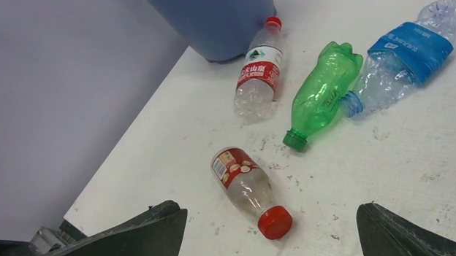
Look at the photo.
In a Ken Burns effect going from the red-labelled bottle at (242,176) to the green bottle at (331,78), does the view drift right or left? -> right
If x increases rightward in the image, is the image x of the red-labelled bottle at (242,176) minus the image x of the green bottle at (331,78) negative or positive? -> negative
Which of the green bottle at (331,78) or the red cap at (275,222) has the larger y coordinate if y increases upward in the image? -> the green bottle
